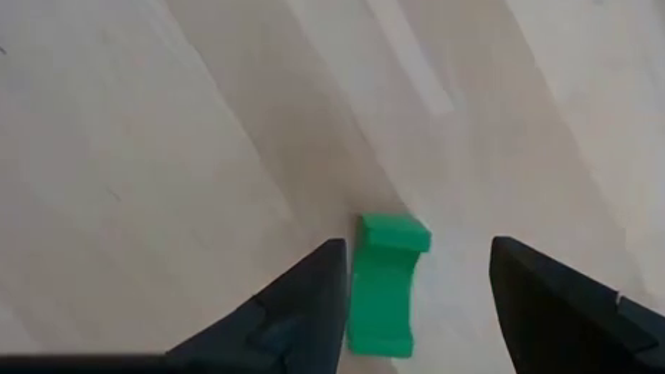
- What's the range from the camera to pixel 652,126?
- 23.3 centimetres
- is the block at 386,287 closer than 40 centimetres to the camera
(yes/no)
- yes
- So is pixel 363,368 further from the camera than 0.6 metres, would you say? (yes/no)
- no
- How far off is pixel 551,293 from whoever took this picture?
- 7.4 centimetres
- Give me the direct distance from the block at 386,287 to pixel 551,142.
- 11.4 centimetres
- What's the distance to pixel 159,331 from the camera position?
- 23.7 centimetres
